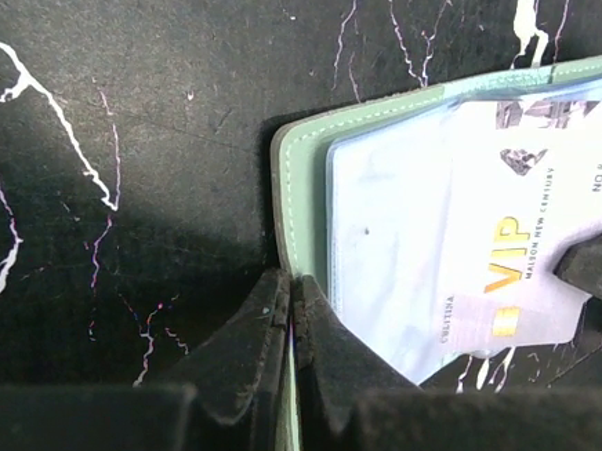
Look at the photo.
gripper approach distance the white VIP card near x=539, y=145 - 1.6in
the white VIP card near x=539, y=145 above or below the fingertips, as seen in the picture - above
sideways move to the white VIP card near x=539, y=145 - 2.8in to the right
